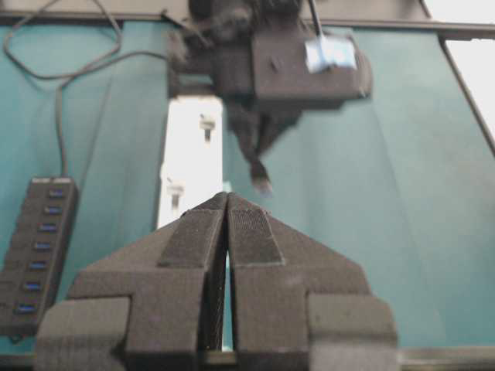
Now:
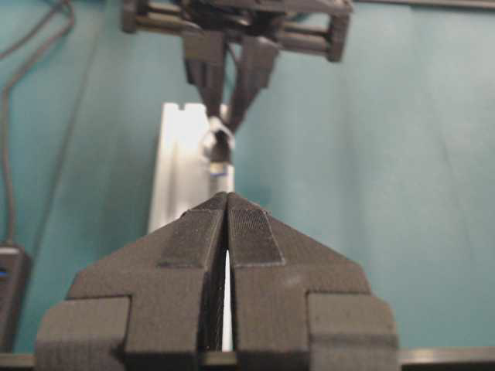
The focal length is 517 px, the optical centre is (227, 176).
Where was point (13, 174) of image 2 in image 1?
[63, 139]
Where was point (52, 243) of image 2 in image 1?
[93, 180]
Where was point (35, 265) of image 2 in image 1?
[82, 193]
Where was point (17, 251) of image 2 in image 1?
[70, 181]
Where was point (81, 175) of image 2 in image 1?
[112, 139]
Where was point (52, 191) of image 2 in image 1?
[91, 149]
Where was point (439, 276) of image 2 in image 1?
[371, 196]
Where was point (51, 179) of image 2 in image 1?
[90, 142]
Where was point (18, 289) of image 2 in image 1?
[71, 204]
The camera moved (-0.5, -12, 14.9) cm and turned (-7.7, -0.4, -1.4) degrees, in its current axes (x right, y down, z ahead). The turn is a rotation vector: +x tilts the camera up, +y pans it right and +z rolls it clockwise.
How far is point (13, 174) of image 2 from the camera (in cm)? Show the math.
Match in image 1: (63, 139)
Lens distortion: small
Corrected for the turn = (63, 139) rotated by (7.7, 0.4, 1.4) degrees = (66, 64)
Disparity in y = 64 - 174 = -110 px
Pixels from centre = 64 - 176 = -112 px
Depth = (focal length * move down - pixels from centre * move ahead) / disparity = (517 * (-12) - (-112) * 14.9) / (-110) = (-6204 - (-1668.8)) / (-110) = -4535.2 / (-110) = 41.2 cm
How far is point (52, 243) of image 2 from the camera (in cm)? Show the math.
Match in image 1: (93, 180)
Lens distortion: small
Corrected for the turn = (93, 180) rotated by (7.7, 0.4, 1.4) degrees = (97, 107)
Disparity in y = 107 - 243 = -136 px
Pixels from centre = 107 - 176 = -69 px
Depth = (focal length * move down - pixels from centre * move ahead) / disparity = (517 * (-12) - (-69) * 14.9) / (-136) = (-6204 - (-1028.1)) / (-136) = -5175.9 / (-136) = 38.1 cm
